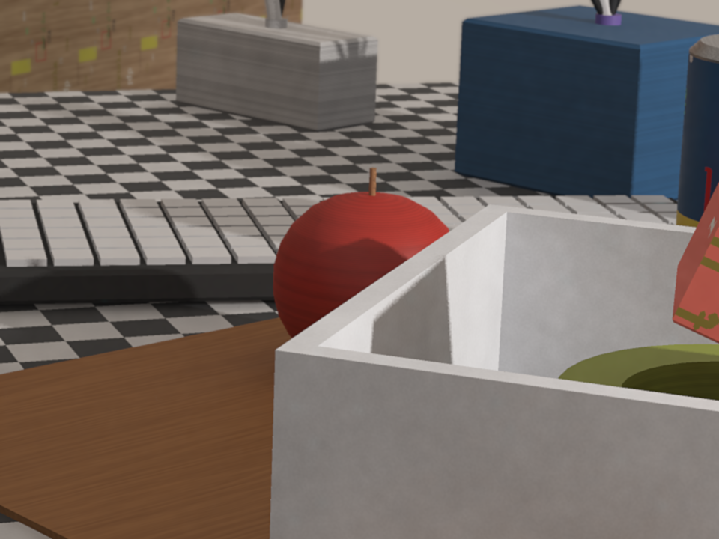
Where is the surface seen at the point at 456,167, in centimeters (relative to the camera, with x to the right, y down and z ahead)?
(5.2, -5.5, 119.0)

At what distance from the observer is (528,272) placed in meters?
0.752

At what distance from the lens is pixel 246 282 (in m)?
0.909

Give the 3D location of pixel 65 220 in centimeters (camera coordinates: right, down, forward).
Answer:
(-12.9, -2.2, 96.7)

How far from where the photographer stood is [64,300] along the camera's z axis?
2.937ft

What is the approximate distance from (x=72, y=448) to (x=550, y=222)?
177mm

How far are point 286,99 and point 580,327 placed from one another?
0.582 metres

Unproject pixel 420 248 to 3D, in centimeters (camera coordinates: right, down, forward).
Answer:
(2.2, -0.7, 79.1)

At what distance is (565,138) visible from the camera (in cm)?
113.6

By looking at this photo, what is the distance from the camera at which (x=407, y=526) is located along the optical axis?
57.6cm

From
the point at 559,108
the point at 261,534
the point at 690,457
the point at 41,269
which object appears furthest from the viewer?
the point at 559,108

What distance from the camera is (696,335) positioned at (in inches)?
29.02

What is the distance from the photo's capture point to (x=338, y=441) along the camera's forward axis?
577mm

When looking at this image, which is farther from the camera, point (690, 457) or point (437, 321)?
point (437, 321)

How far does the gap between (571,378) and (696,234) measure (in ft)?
0.183

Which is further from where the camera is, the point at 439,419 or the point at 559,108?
the point at 559,108

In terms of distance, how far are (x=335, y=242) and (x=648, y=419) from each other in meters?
0.259

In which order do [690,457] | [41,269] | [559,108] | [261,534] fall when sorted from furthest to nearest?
[559,108]
[41,269]
[261,534]
[690,457]

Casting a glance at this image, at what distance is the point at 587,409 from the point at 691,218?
29.9cm

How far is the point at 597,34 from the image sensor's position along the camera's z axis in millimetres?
1130

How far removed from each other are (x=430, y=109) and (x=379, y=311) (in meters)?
0.767

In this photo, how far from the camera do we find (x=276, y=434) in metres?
0.583
